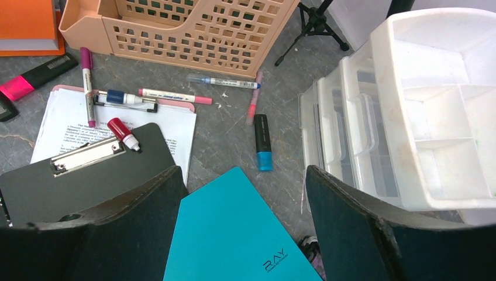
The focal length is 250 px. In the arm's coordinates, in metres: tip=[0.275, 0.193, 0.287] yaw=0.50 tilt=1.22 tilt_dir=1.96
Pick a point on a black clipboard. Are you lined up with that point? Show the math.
Black clipboard: pixel (62, 184)
Spot straight below the gripper: (196, 203)
Error right in the image ≈ -0.187 m
Error up in the image ≈ 0.023 m
Image right, in the arm's axes = (cos(yaw), sin(yaw)) = (cos(0.50), sin(0.50)) = (0.878, 0.479)
Image up, in the arm's axes = (-sin(yaw), cos(yaw)) = (-0.479, 0.878)
Move = error right × image right + error up × image up = -0.187 × (0.878, 0.479) + 0.023 × (-0.479, 0.878) = (-0.175, -0.069) m
Goal = tip + move = (0.275, 0.193) + (-0.175, -0.069) = (0.100, 0.124) m
Length of the move = √((-0.175)² + (-0.069)²) = 0.188 m
Lined up (within 0.02 m)? 0.188 ≥ 0.02, so no
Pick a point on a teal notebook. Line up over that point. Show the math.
Teal notebook: pixel (233, 245)
Spot straight below the gripper: (196, 203)
Error right in the image ≈ 0.055 m
Error up in the image ≈ -0.060 m
Image right, in the arm's axes = (cos(yaw), sin(yaw)) = (cos(0.50), sin(0.50)) = (0.878, 0.479)
Image up, in the arm's axes = (-sin(yaw), cos(yaw)) = (-0.479, 0.878)
Move = error right × image right + error up × image up = 0.055 × (0.878, 0.479) + (-0.060) × (-0.479, 0.878) = (0.077, -0.026) m
Goal = tip + move = (0.275, 0.193) + (0.077, -0.026) = (0.352, 0.167) m
Length of the move = √(0.077² + (-0.026)²) = 0.081 m
Already lined up (within 0.02 m)? 0.081 ≥ 0.02, so no
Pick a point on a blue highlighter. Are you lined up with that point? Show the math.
Blue highlighter: pixel (262, 137)
Spot straight below the gripper: (196, 203)
Error right in the image ≈ 0.110 m
Error up in the image ≈ 0.116 m
Image right, in the arm's axes = (cos(yaw), sin(yaw)) = (cos(0.50), sin(0.50)) = (0.878, 0.479)
Image up, in the arm's axes = (-sin(yaw), cos(yaw)) = (-0.479, 0.878)
Move = error right × image right + error up × image up = 0.110 × (0.878, 0.479) + 0.116 × (-0.479, 0.878) = (0.041, 0.155) m
Goal = tip + move = (0.275, 0.193) + (0.041, 0.155) = (0.316, 0.348) m
Length of the move = √(0.041² + 0.155²) = 0.160 m
Lined up (within 0.02 m)? 0.160 ≥ 0.02, so no
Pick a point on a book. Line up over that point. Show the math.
Book: pixel (28, 30)
Spot straight below the gripper: (196, 203)
Error right in the image ≈ -0.258 m
Error up in the image ≈ 0.235 m
Image right, in the arm's axes = (cos(yaw), sin(yaw)) = (cos(0.50), sin(0.50)) = (0.878, 0.479)
Image up, in the arm's axes = (-sin(yaw), cos(yaw)) = (-0.479, 0.878)
Move = error right × image right + error up × image up = -0.258 × (0.878, 0.479) + 0.235 × (-0.479, 0.878) = (-0.339, 0.083) m
Goal = tip + move = (0.275, 0.193) + (-0.339, 0.083) = (-0.064, 0.276) m
Length of the move = √((-0.339)² + 0.083²) = 0.349 m
Already lined up (within 0.02 m)? 0.349 ≥ 0.02, so no
